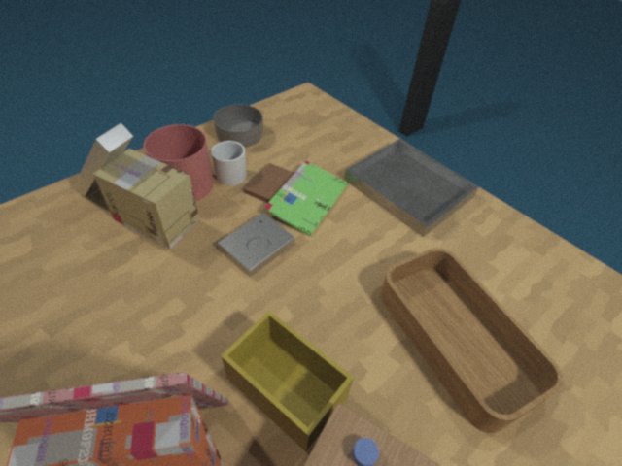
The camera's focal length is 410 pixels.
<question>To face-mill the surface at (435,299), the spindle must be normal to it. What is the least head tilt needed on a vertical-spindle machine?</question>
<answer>~0 degrees</answer>
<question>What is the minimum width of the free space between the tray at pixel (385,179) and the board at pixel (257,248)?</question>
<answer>~16 centimetres</answer>
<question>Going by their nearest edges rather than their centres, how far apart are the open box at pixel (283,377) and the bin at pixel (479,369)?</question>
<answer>~11 centimetres</answer>
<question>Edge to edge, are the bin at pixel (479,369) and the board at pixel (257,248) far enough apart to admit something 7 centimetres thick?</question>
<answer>yes</answer>
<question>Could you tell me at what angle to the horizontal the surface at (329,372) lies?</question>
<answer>~90 degrees</answer>
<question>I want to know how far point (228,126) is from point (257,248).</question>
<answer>~32 centimetres</answer>
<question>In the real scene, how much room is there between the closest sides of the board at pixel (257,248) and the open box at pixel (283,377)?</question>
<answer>~9 centimetres</answer>
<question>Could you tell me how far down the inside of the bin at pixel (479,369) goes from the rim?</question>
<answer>~4 centimetres</answer>
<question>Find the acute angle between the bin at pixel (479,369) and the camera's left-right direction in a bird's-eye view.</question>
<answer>~63 degrees</answer>
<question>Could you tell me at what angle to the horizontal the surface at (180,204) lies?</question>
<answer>~90 degrees</answer>
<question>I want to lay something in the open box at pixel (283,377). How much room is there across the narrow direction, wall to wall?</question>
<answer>~6 centimetres</answer>
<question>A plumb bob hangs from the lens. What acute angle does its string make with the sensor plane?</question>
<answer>~48 degrees</answer>
